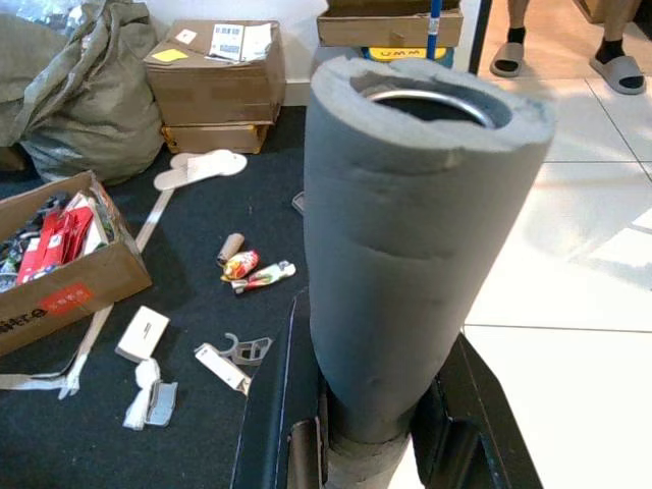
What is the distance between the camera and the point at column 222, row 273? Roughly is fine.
Around 1.06m.
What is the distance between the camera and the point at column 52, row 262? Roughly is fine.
Around 0.96m.
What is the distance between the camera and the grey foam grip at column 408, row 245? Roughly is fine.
Around 0.06m.
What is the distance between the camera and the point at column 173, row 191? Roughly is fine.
Around 1.29m.
